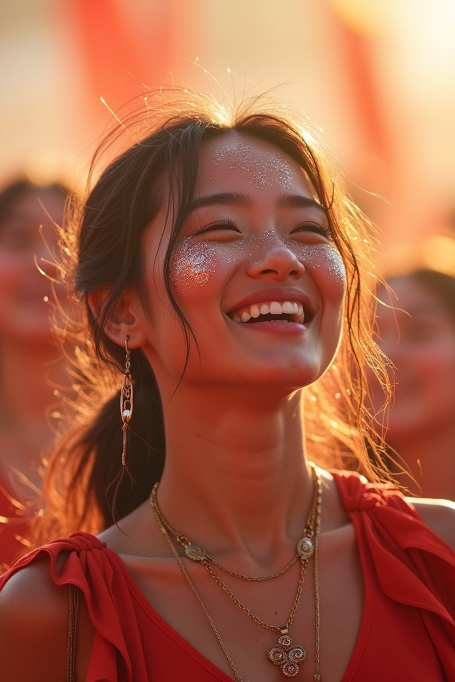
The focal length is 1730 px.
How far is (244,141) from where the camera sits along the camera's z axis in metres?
4.93

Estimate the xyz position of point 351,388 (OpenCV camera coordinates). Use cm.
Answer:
(39, 15, 545)

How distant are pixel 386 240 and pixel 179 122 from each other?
9048mm

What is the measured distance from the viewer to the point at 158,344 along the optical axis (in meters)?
4.71

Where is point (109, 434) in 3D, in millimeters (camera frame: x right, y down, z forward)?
(-386, 307, 5648)

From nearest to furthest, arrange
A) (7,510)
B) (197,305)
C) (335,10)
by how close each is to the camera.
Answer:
(197,305)
(7,510)
(335,10)

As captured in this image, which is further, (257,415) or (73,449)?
(73,449)

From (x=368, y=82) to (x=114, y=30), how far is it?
2953 millimetres

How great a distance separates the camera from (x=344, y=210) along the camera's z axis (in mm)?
5215

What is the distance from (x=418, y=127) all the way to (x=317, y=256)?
14.4 metres

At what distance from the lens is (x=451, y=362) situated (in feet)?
28.5

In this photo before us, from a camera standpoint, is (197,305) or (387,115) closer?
(197,305)

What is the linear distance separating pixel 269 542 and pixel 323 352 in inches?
22.1

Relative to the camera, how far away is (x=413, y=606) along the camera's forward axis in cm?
437

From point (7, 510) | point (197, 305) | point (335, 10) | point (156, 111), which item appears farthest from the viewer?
point (335, 10)

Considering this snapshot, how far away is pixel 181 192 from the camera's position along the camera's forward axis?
4.63 metres

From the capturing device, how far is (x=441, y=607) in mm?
4301

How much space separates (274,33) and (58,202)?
11.2 metres

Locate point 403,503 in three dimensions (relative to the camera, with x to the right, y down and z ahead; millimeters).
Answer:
(495, 458, 4867)

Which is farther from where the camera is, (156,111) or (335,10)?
(335,10)

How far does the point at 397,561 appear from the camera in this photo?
450 centimetres

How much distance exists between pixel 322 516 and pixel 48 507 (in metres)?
1.56

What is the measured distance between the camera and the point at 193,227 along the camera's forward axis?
4.56m
